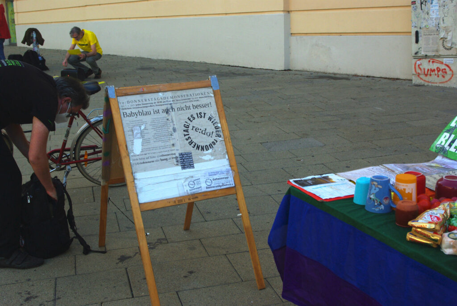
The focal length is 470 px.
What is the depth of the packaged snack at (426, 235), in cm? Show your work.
Edge pixels: (411, 230), (441, 239)
Real size ≈ 12.0 cm
Size in pixels = √((441 - 411)² + (239 - 230)²) = 31 px
Distance from the camera = focal length · real size / size in pixels = 470 · 12.0 / 31 = 181.9 cm
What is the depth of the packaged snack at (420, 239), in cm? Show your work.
Edge pixels: (406, 234), (436, 247)
Real size ≈ 12.4 cm
Size in pixels = √((436 - 406)² + (247 - 234)²) = 33 px
Distance from the camera = focal length · real size / size in pixels = 470 · 12.4 / 33 = 176.6 cm
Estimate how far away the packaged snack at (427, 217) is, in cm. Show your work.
Edge pixels: (407, 224), (449, 207)
Real size ≈ 17.5 cm
Size in pixels = √((449 - 407)² + (224 - 207)²) = 45 px
Distance from the camera = focal length · real size / size in pixels = 470 · 17.5 / 45 = 182.8 cm
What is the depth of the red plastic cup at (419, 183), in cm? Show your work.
Edge pixels: (411, 170), (424, 193)
Real size ≈ 12.1 cm
Size in pixels = √((424 - 411)² + (193 - 170)²) = 26 px
Distance from the camera = focal length · real size / size in pixels = 470 · 12.1 / 26 = 218.7 cm
